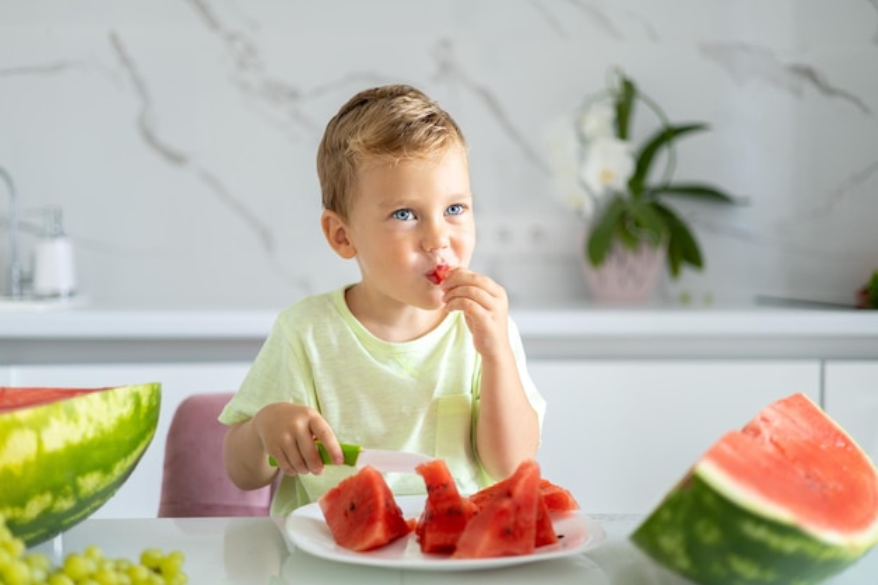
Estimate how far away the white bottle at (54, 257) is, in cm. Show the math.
Opposite edges: (54, 206), (54, 297)
Actual size ~ 21.9 cm
Apparent size = 297 - 206 = 91 px
Focal length ~ 1140 px
Depth = focal length * actual size / apparent size = 1140 * 21.9 / 91 = 274.4 cm
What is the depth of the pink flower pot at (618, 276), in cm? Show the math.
Opposite edges: (582, 266), (662, 266)
Actual size ~ 20.6 cm
Apparent size = 662 - 582 = 80 px
Depth = focal length * actual size / apparent size = 1140 * 20.6 / 80 = 293.6 cm
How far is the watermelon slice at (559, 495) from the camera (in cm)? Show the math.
Opposite edges: (540, 480), (579, 508)
Actual size ~ 4.2 cm
Apparent size = sqrt((579 - 540)**2 + (508 - 480)**2) = 48 px
Depth = focal length * actual size / apparent size = 1140 * 4.2 / 48 = 99.8 cm
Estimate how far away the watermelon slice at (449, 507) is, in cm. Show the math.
Opposite edges: (440, 459), (439, 555)
Actual size ~ 7.7 cm
Apparent size = sqrt((440 - 439)**2 + (555 - 459)**2) = 96 px
Depth = focal length * actual size / apparent size = 1140 * 7.7 / 96 = 91.4 cm
